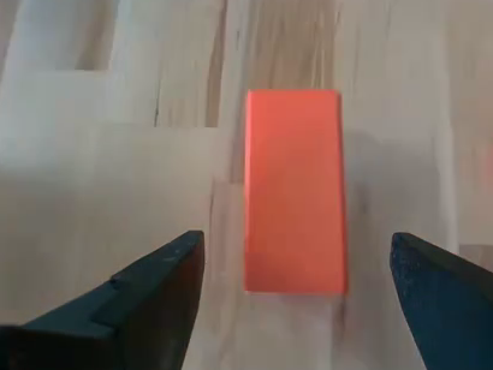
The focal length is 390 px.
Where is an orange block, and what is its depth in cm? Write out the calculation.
Position in the image: (295, 260)
Endpoints: (295, 91), (295, 292)
Apparent size = 292 - 91 = 201 px
True size ≈ 5.8 cm
Distance from the camera = focal length × true size / apparent size = 390 × 5.8 / 201 = 11.3 cm
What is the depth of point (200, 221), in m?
0.14
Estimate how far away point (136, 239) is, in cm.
13.9
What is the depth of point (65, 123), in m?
0.15
